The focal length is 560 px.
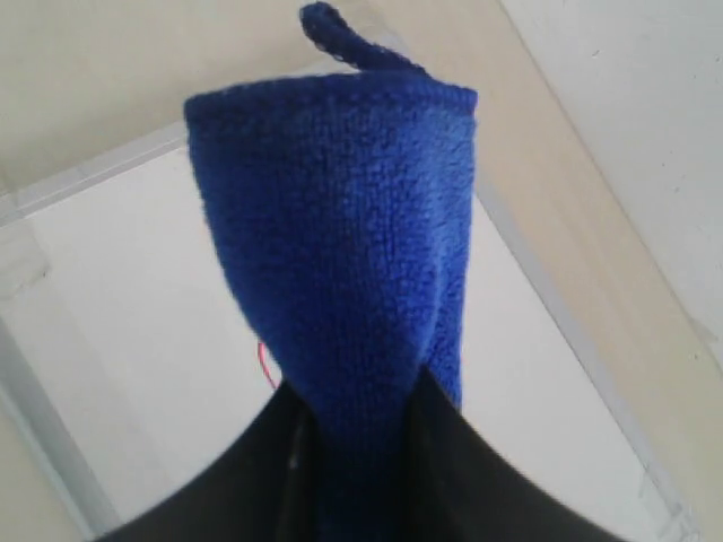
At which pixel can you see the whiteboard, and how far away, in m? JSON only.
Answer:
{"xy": [134, 294], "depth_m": 0.285}

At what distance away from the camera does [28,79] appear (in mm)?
291

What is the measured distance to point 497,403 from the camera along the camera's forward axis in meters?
0.348

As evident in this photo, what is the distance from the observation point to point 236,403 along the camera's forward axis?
0.291 metres

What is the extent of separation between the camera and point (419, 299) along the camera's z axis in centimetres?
9.1

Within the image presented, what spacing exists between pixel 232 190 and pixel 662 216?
1.313 feet

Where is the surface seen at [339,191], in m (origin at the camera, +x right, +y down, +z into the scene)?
(-0.003, -0.008, 0.083)

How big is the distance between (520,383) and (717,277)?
16.7 centimetres

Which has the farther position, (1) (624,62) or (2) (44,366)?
(1) (624,62)

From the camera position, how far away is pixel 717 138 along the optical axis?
13.62 inches

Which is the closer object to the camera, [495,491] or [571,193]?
[495,491]

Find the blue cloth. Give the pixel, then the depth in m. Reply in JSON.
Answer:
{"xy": [338, 227], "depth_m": 0.084}

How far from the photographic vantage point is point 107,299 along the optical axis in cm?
28.0

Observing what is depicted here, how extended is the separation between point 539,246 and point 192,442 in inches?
10.07

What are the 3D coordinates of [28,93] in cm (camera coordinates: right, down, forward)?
(-17.0, -7.9, 28.9)

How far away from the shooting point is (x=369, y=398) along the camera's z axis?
90mm

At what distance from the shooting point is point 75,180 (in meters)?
0.286

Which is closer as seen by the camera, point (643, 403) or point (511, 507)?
point (511, 507)

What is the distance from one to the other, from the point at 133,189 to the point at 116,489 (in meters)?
0.148
